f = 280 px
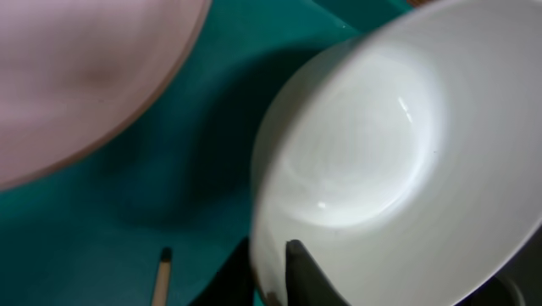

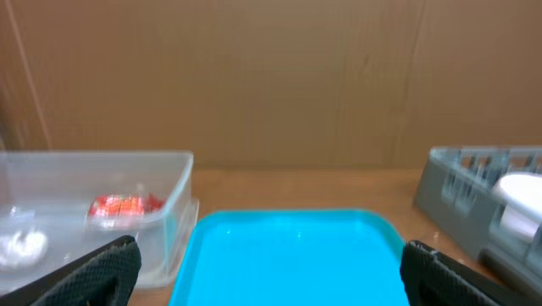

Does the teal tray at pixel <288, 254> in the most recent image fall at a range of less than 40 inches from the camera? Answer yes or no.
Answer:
yes
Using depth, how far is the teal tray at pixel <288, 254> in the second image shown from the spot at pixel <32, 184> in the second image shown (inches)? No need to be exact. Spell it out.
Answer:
seventeen inches
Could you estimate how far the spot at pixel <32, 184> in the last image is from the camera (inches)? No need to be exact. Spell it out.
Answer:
eighteen inches
